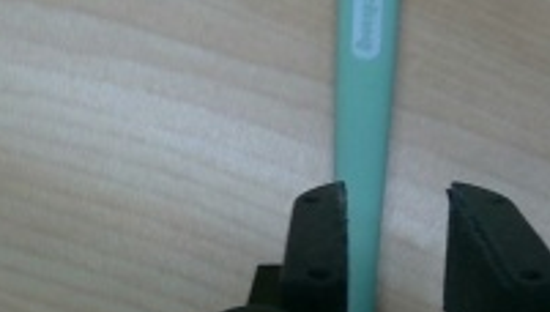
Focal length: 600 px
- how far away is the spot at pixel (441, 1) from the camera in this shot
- The spot at pixel (441, 1) sits about 14.9 cm away.
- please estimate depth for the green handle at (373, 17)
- Maybe 14.2 cm.
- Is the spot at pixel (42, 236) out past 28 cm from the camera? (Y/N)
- N
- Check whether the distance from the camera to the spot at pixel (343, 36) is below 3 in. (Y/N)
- N
